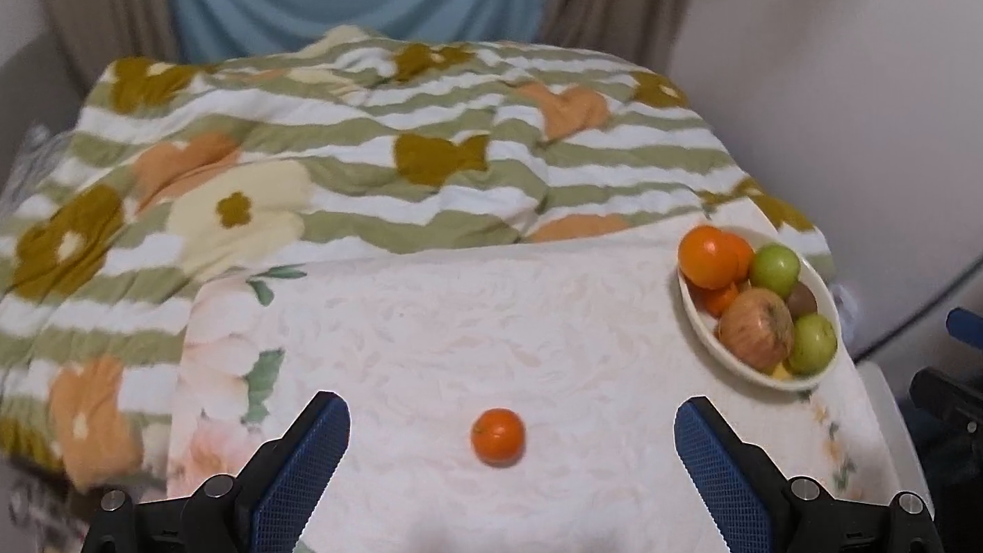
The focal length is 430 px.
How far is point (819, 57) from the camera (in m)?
0.71
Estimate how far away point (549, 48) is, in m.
1.18
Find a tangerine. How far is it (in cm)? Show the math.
Pixel: (498, 435)
Endpoints: (469, 438), (526, 438)
Span in the image = 526 - 469 = 57 px
Actual span ≈ 3.7 cm
Depth = focal length × actual span / span in the image = 430 × 3.7 / 57 = 27.9 cm
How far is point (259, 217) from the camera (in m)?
0.62
